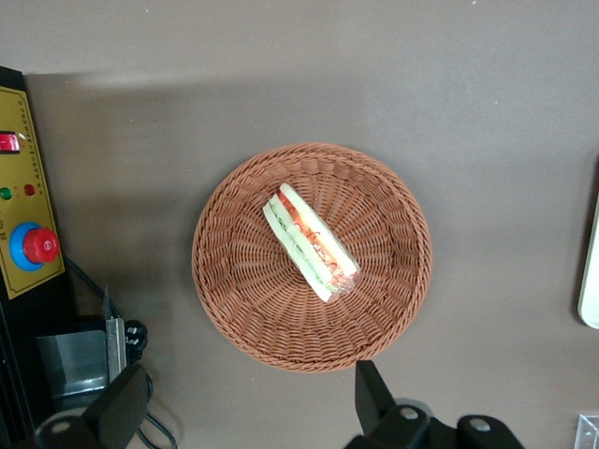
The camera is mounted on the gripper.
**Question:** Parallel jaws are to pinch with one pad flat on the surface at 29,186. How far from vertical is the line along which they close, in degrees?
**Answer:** 87

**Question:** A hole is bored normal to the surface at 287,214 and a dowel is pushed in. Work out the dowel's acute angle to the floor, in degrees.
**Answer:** 40

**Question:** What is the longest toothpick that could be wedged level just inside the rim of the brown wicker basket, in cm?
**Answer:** 27.3

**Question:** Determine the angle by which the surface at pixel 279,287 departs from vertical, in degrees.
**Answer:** 88

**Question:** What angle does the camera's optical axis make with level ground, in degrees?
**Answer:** 79

